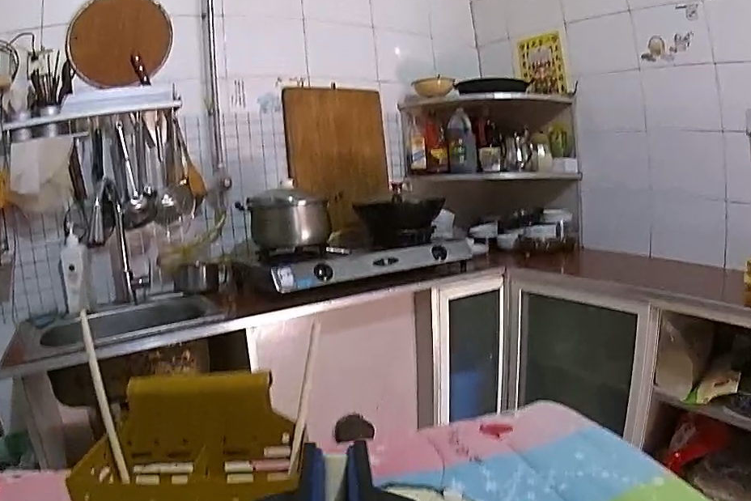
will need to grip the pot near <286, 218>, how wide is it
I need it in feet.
About 0.8 feet

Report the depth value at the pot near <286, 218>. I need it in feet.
About 4.6 feet

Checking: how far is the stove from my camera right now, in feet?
About 4.3 feet

